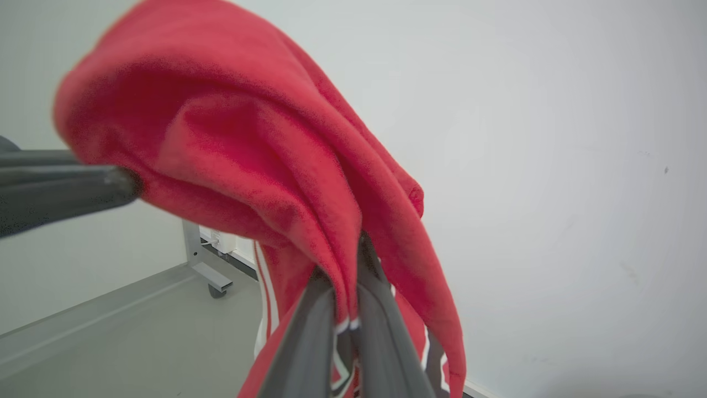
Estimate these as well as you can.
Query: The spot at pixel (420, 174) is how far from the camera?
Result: 56.2 cm.
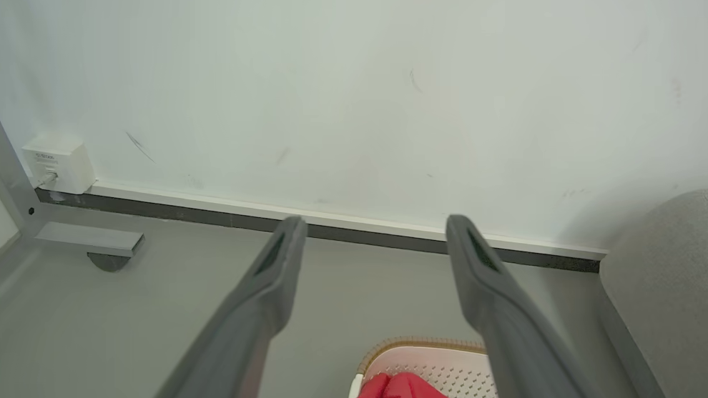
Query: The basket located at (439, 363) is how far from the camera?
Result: 46.2 cm.
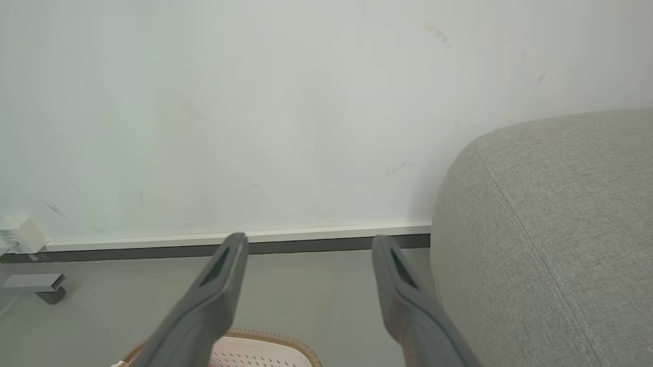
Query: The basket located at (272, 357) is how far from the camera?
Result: 42.7 cm.
